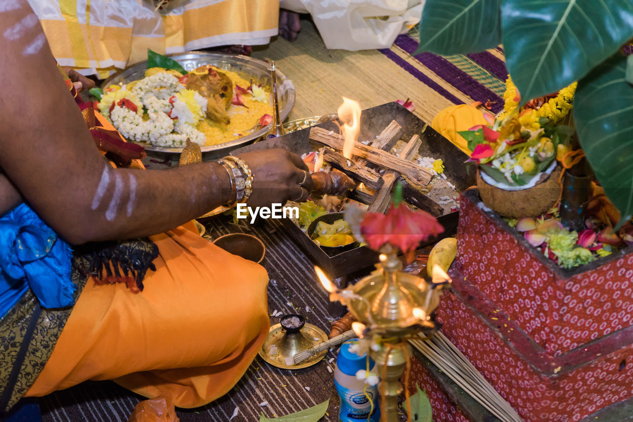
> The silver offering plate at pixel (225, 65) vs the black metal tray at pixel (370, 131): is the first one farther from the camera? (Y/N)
Y
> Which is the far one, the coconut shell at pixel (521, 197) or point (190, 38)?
point (190, 38)
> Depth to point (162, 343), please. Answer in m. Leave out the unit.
1.50
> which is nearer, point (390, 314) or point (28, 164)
point (390, 314)
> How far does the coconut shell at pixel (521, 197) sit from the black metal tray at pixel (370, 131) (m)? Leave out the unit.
0.84
